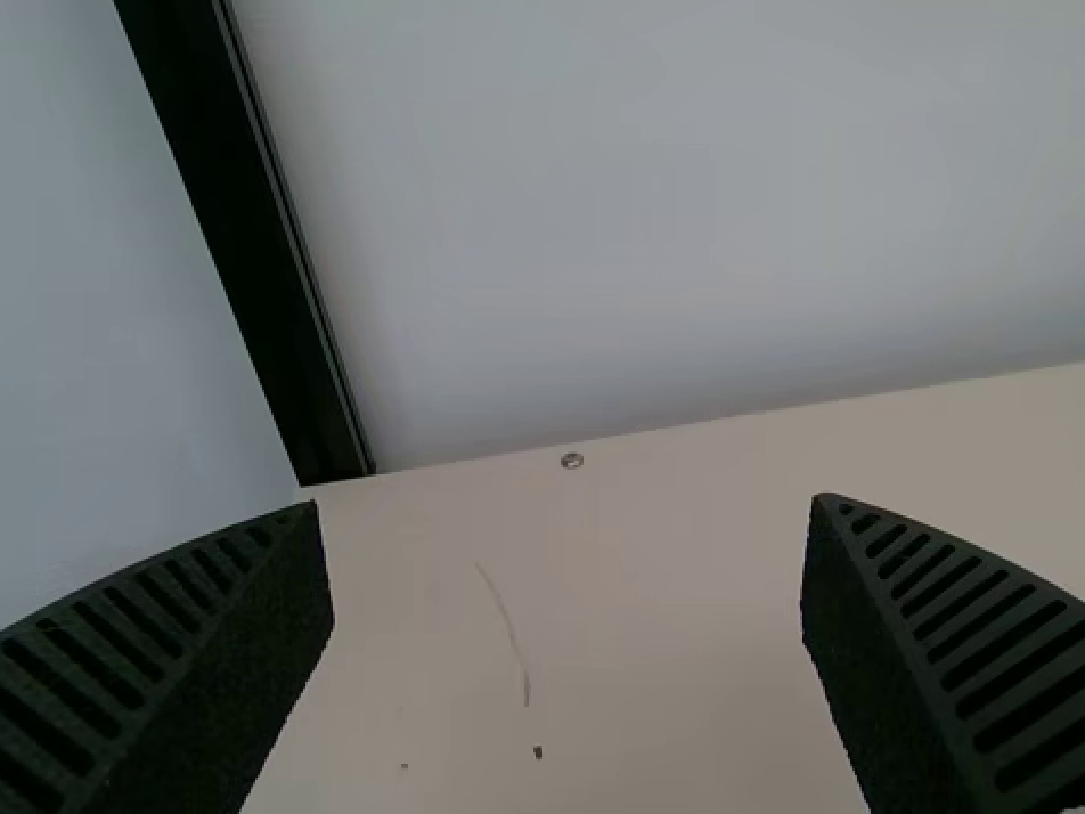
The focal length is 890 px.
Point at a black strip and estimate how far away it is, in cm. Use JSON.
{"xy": [181, 33], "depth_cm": 40.1}
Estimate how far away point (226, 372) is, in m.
0.54
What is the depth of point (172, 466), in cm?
57.3
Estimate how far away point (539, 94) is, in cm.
47.2
